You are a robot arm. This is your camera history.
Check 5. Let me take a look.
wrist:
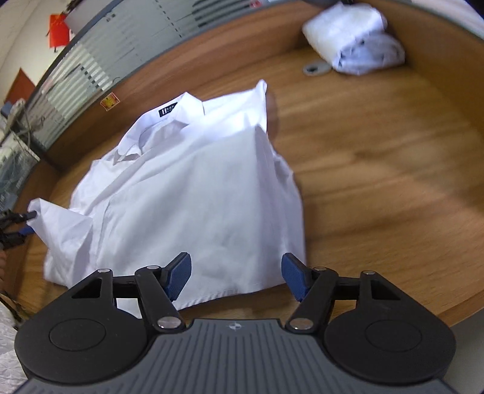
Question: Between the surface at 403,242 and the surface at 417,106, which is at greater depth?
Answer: Checking the surface at 403,242 against the surface at 417,106, the farther from the camera turns out to be the surface at 417,106.

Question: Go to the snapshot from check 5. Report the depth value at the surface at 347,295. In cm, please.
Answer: The surface at 347,295 has a depth from the camera of 7.6 centimeters.

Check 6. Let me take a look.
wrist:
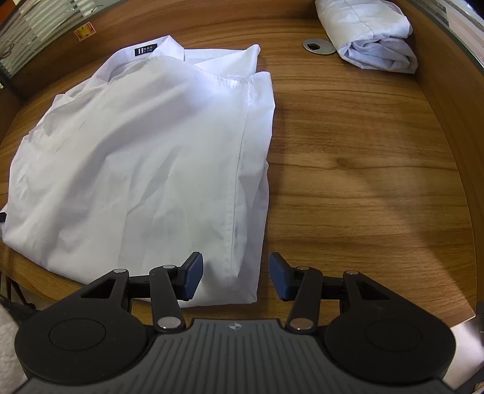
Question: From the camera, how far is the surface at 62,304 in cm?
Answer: The surface at 62,304 is at a depth of 5.2 centimeters.

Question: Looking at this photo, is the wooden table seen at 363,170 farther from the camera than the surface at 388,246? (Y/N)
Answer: Y.

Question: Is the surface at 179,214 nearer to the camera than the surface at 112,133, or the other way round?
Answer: The surface at 112,133 and the surface at 179,214 differ in depth, and the closer of them is the surface at 179,214.

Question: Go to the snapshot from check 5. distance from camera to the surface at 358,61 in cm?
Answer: The surface at 358,61 is at a depth of 26.3 centimeters.

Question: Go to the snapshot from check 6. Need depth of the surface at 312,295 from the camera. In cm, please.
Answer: The range from the camera to the surface at 312,295 is 7.1 centimeters.

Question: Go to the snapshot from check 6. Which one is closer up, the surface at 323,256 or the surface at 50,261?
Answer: Out of the surface at 323,256 and the surface at 50,261, closest to the camera is the surface at 323,256.

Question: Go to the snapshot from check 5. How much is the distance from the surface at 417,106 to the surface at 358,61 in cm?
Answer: A straight line from the surface at 417,106 to the surface at 358,61 would be 12.2 centimeters long.

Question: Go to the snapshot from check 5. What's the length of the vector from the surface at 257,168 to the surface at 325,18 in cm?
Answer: The real-world distance between the surface at 257,168 and the surface at 325,18 is approximately 41.1 centimeters.

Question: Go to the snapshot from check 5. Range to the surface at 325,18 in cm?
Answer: Relative to the camera, the surface at 325,18 sits at a depth of 31.1 centimeters.

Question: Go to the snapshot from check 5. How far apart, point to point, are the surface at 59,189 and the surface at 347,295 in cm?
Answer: The actual distance between the surface at 59,189 and the surface at 347,295 is close to 87.2 centimeters.

